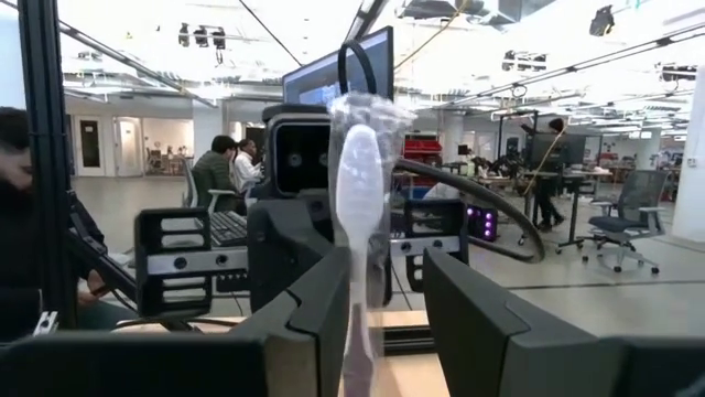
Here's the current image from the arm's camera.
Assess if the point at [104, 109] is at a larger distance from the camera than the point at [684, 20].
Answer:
yes
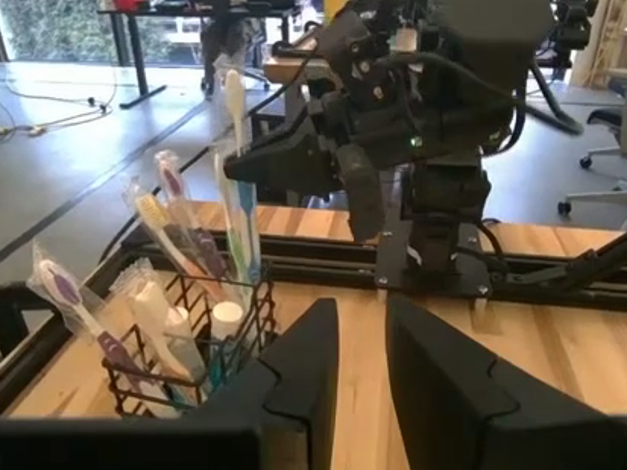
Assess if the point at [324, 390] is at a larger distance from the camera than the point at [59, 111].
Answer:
no
